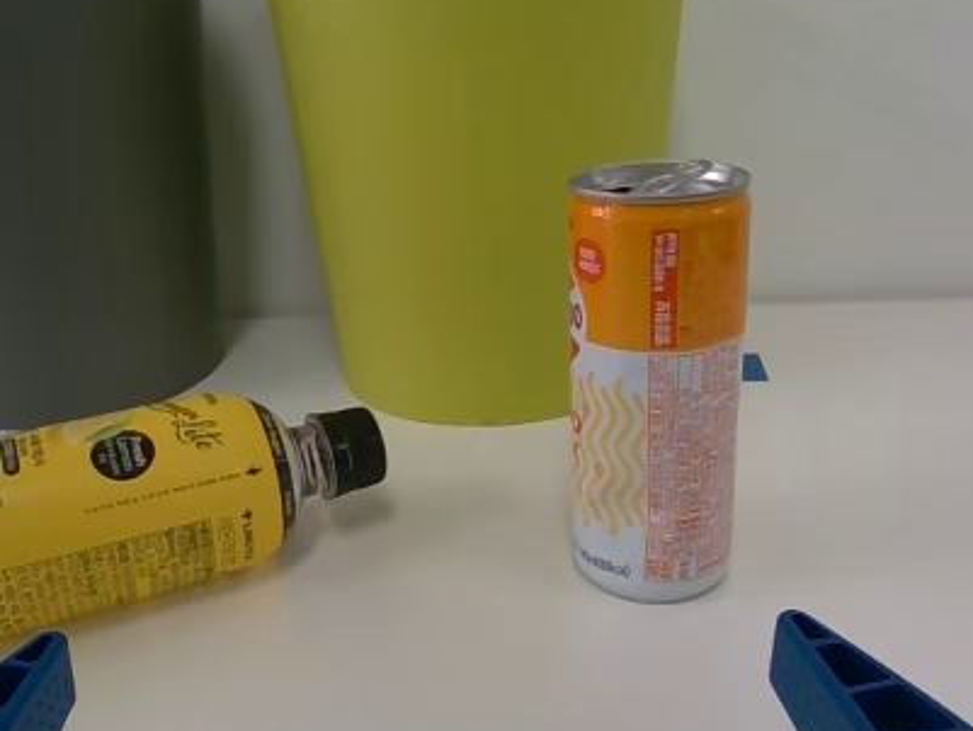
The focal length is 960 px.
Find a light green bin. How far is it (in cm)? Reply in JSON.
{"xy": [440, 76], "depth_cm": 38.5}
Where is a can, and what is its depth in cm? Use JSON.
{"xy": [658, 278], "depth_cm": 26.4}
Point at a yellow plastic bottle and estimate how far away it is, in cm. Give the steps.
Pixel: (57, 525)
Edge pixels: (86, 421), (124, 602)
Span in the image = √((124 − 86)² + (602 − 421)²) = 185 px
Actual span ≈ 6.1 cm
Depth = focal length × actual span / span in the image = 960 × 6.1 / 185 = 31.7 cm
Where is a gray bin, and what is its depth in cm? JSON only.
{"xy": [27, 159], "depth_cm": 43.0}
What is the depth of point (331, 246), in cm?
45.7
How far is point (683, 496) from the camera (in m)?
0.293
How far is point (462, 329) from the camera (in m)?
0.433
